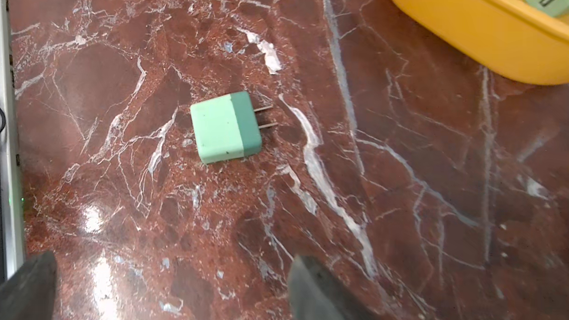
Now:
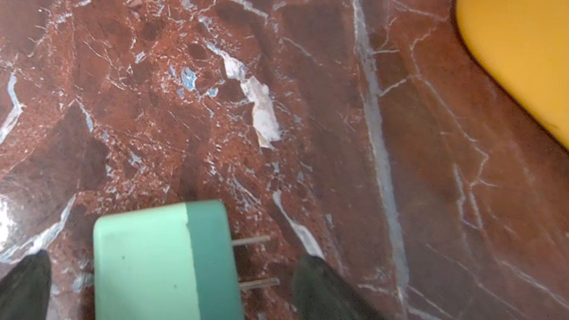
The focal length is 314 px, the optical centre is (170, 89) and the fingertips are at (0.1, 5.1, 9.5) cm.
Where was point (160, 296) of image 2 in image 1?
[221, 127]
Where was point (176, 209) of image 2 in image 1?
[225, 96]
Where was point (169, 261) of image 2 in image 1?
[223, 113]
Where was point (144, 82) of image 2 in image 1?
[205, 52]
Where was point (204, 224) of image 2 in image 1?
[238, 99]
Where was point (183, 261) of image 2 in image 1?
[230, 112]
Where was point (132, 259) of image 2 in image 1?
[207, 115]
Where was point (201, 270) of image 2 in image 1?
[238, 115]
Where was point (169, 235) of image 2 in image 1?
[223, 104]
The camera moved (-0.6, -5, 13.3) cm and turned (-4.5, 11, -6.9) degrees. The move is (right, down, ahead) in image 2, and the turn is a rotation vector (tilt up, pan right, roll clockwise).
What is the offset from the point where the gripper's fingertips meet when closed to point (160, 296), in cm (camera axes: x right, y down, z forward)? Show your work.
Match in image 1: (221, 127)
Lens distortion: small
Corrected for the turn = (221, 127) rotated by (4.5, -11, 6.9) degrees = (157, 104)
Disparity in y = 104 - 296 = -192 px
Pixels from centre = 104 - 89 = 15 px
Depth = (focal length * move down - pixels from centre * move ahead) / disparity = (314 * (-5) - 15 * 13.3) / (-192) = (-1570 - 199.5) / (-192) = -1769.5 / (-192) = 9.2 cm
Right of the camera: about -0.3 cm
Down from the camera: about 5.7 cm
From the fingertips = (right, down, depth) - fingertips = (-0.3, 5.7, 9.2) - (0.1, 5.1, 9.5) = (-0.4, 0.6, -0.3) cm
Would the fingertips close on that exact spot? yes
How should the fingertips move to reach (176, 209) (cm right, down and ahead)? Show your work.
Match in image 1: (225, 96)
Lens distortion: small
Corrected for the turn = (225, 96) rotated by (4.5, -11, 6.9) degrees = (165, 74)
Disparity in y = 74 - 209 = -135 px
Pixels from centre = 74 - 89 = -15 px
Depth = (focal length * move down - pixels from centre * move ahead) / disparity = (314 * (-5) - (-15) * 13.3) / (-135) = (-1570 - (-199.5)) / (-135) = -1370.5 / (-135) = 10.2 cm
Right of the camera: about 0.2 cm
Down from the camera: about 3.6 cm
From the fingertips = (right, down, depth) - fingertips = (0.2, 3.6, 10.2) - (0.1, 5.1, 9.5) = (0.1, -1.5, 0.7) cm
Would the fingertips close on that exact spot? maybe
